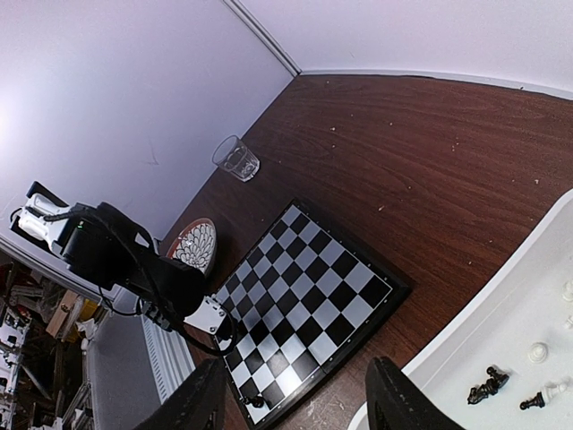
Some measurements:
In this image, the depth of point (389, 121) is roughly 52cm.
In this image, the depth of point (413, 32) is roughly 47cm.
In this image, the depth of point (247, 334) is roughly 43cm.
In this image, the depth of point (66, 368) is roughly 281cm.
In this image, the depth of point (236, 353) is roughly 43cm.
In this image, the depth of point (379, 55) is roughly 61cm.
